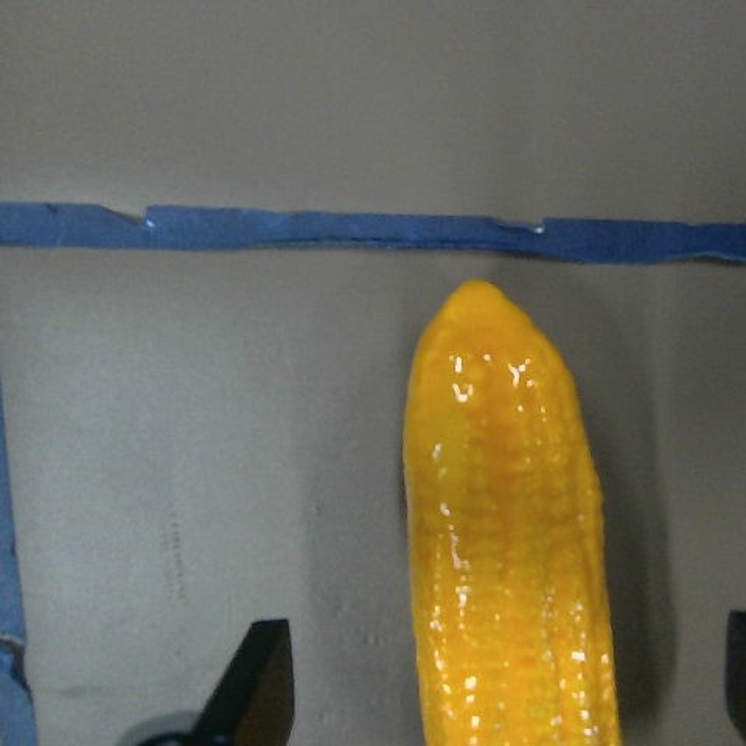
What's the range from the camera to the corn at pixel (x=512, y=606), in mm? Say it as you would aloud.
Answer: One hundred thirty-eight millimetres.
In the picture from the camera on the wrist, what's the up/down difference between the corn at pixel (x=512, y=606) and the gripper's direction line, in mm? Say it as you would aloud.
Answer: Sixteen millimetres up.
